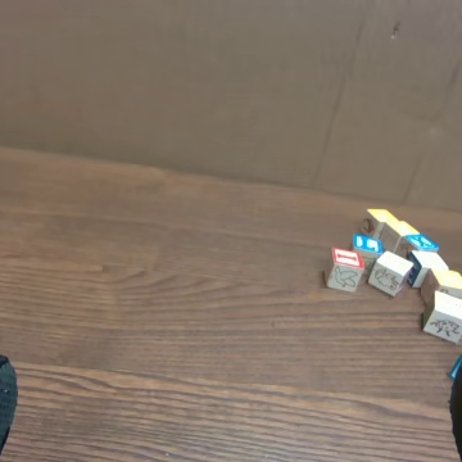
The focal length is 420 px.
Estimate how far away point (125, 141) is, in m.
0.605
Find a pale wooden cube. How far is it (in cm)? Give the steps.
Location: (447, 316)
Edges: (439, 337), (454, 297)
Apparent size = √((454 - 439)² + (337 - 297)²) = 43 px
Actual size ≈ 3.8 cm
Distance from the camera = focal length · actual size / apparent size = 420 · 3.8 / 43 = 37.1 cm
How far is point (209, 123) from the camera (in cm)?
59.0
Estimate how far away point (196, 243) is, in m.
0.450
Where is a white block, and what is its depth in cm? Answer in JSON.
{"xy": [444, 280], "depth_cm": 40.8}
